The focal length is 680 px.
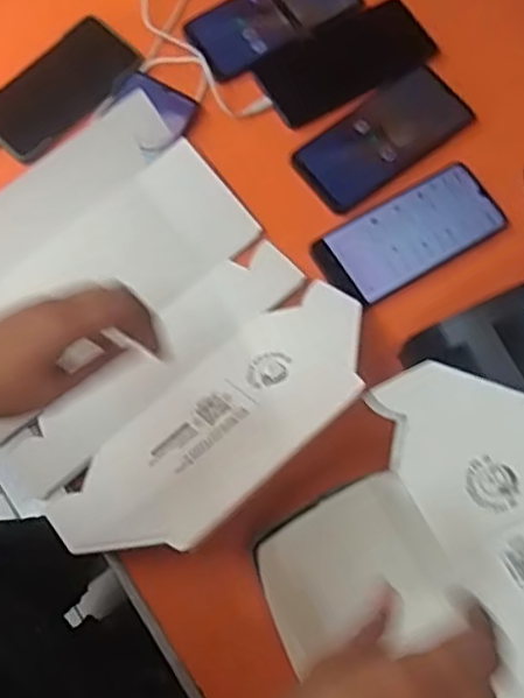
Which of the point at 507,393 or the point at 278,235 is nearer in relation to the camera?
the point at 507,393

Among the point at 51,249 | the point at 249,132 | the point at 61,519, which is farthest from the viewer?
the point at 249,132

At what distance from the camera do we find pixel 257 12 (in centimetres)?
65.5

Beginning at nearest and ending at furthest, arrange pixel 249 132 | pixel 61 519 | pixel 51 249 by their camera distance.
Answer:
pixel 61 519, pixel 51 249, pixel 249 132

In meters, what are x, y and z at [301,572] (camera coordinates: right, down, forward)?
(0.023, 0.151, 0.472)

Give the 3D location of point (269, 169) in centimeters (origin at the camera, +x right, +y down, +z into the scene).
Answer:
(0.2, -16.3, 62.4)

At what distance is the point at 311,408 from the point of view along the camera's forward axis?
49.9 cm

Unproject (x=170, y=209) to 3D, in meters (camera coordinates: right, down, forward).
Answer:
(-0.083, -0.124, 0.597)

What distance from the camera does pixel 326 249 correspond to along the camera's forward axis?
0.613 meters

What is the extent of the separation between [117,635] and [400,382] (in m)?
0.874

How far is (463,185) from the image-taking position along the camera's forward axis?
0.646 meters

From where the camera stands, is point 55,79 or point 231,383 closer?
point 231,383

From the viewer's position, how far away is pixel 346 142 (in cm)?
63.8

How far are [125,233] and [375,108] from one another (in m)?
0.258

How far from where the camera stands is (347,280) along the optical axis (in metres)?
0.601

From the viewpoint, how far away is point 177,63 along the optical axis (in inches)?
24.51

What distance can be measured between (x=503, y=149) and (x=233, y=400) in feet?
1.152

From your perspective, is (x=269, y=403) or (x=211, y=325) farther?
(x=211, y=325)

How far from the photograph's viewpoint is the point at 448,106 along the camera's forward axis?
66.8 cm

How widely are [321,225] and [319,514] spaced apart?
0.260 meters

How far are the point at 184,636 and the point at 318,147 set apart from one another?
1.419 feet

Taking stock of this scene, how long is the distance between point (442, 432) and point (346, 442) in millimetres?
75

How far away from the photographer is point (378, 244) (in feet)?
2.026
